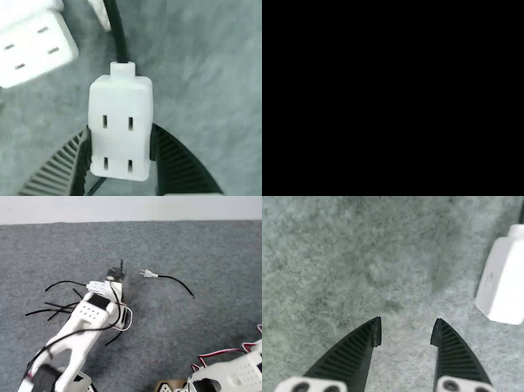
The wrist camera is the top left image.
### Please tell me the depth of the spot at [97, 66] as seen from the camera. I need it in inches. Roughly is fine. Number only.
6

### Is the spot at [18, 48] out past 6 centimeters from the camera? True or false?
True.

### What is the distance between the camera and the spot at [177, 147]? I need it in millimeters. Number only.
104

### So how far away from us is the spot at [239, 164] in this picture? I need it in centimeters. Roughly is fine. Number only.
17

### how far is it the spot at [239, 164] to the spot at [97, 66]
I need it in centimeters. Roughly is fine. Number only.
12

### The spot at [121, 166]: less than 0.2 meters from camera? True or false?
True.

